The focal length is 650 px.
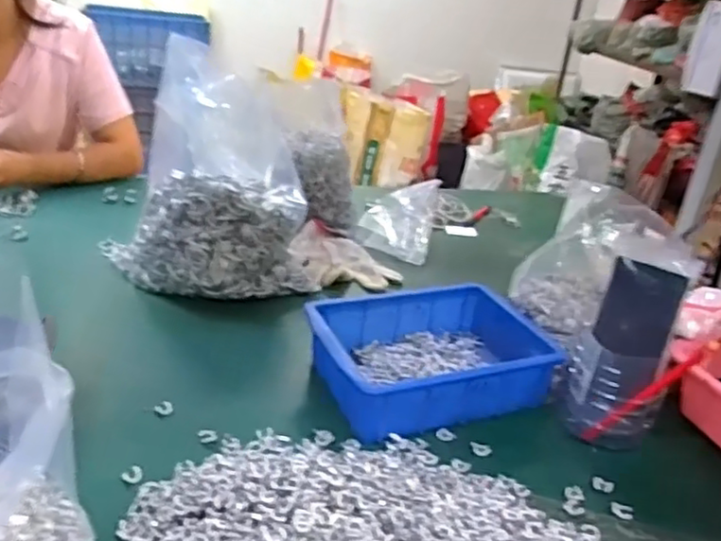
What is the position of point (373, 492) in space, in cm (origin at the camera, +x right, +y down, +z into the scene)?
(1.0, 18.1, 53.2)

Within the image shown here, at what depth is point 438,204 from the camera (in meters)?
1.198

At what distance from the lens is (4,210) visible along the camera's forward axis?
101.0 centimetres

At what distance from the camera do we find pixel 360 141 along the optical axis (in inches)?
93.54

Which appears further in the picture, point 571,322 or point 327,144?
point 327,144

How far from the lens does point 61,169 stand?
1.104 metres

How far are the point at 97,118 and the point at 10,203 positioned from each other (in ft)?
0.861

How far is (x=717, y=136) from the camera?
0.895 meters

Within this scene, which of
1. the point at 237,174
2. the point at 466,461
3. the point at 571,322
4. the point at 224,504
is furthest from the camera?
the point at 237,174

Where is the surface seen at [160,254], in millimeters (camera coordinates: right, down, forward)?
(-249, -19, 809)

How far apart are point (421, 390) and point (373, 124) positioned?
185.2 cm

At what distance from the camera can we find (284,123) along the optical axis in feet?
3.377

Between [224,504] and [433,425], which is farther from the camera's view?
[433,425]

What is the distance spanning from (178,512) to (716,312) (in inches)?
22.35

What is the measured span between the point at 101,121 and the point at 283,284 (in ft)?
1.919

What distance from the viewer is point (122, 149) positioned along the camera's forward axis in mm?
1180

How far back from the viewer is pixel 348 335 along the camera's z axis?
75.1cm

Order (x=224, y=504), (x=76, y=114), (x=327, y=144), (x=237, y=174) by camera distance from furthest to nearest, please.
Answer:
1. (x=76, y=114)
2. (x=327, y=144)
3. (x=237, y=174)
4. (x=224, y=504)

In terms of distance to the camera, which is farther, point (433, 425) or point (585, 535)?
point (433, 425)

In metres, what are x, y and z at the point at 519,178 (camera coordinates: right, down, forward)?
(0.583, -0.337, 2.382)

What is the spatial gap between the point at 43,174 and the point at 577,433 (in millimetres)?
915

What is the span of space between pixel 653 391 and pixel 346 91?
1.896 meters

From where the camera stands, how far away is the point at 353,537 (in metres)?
0.476
